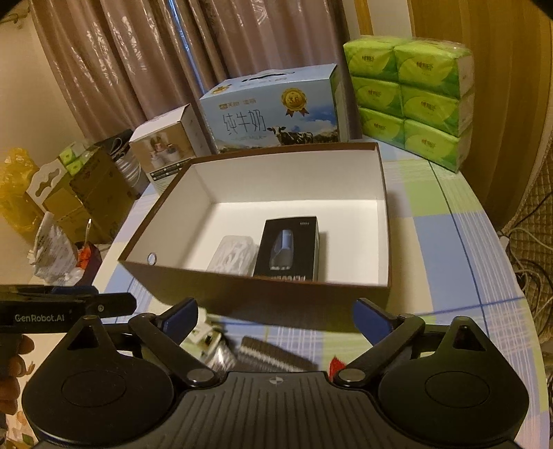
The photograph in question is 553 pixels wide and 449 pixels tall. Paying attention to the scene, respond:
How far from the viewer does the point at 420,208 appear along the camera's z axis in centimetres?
39.3

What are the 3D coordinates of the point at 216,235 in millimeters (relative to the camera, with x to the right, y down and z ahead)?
(-111, -6, 471)

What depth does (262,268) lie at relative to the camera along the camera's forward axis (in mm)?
339

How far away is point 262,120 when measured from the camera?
0.470 meters

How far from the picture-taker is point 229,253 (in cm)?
39.8

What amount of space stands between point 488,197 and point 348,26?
0.968 m

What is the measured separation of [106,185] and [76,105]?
844 millimetres

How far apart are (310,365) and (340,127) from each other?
1.377 feet

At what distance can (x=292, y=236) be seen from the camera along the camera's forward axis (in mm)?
362

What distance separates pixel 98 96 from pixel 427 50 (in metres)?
1.812

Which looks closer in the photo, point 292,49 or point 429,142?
point 429,142

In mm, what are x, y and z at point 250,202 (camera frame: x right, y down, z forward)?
(-51, -73, 507)

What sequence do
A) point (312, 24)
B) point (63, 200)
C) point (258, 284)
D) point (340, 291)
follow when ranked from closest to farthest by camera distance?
point (340, 291) < point (258, 284) < point (63, 200) < point (312, 24)

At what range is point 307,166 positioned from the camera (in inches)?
16.20

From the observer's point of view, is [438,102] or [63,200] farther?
[63,200]

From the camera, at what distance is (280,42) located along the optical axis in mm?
999

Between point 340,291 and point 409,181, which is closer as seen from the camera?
point 340,291

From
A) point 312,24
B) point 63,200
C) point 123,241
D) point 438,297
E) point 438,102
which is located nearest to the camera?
point 438,297

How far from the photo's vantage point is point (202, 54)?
41.03 inches

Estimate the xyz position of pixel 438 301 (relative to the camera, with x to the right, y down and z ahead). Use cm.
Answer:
(21.4, 8.2, 28.6)

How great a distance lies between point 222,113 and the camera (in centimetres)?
48.0

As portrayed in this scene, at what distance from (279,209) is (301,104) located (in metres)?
0.200

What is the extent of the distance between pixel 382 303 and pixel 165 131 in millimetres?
496
